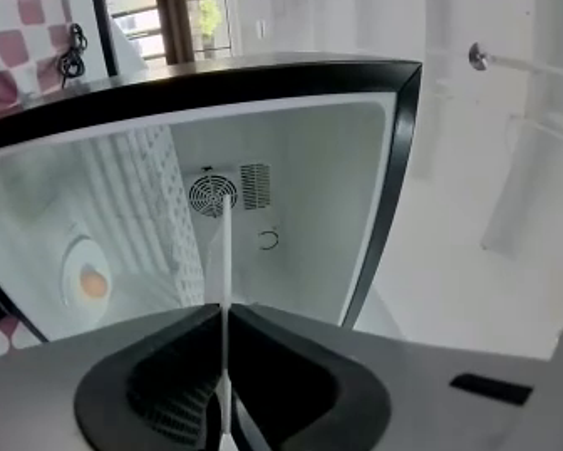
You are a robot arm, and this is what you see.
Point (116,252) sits 43.8 centimeters from the camera.
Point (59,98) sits 11.4 centimeters from the camera.
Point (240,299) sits 45.3 centimeters from the camera.
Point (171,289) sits 46.0 centimeters from the camera.
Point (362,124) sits 20.2 centimeters from the camera.
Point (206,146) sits 35.4 centimeters from the camera.
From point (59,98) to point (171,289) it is 41.0 centimeters.
